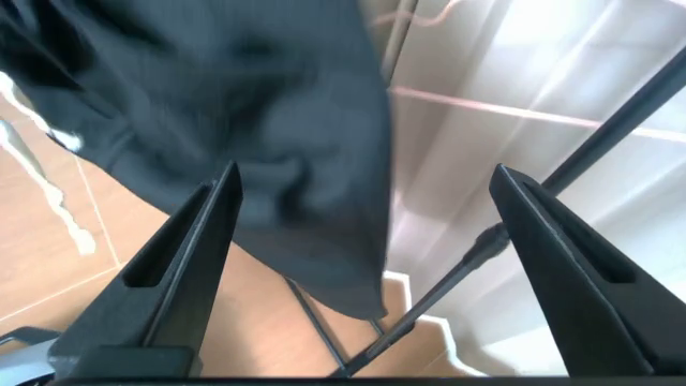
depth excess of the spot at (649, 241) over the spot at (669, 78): 11.6 inches
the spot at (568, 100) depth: 21.9 inches
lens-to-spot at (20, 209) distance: 47.1 inches
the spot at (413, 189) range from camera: 37.1 inches
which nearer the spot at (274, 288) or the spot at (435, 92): the spot at (435, 92)
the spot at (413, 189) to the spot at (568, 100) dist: 17.6 inches
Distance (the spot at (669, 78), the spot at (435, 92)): 22.2 inches
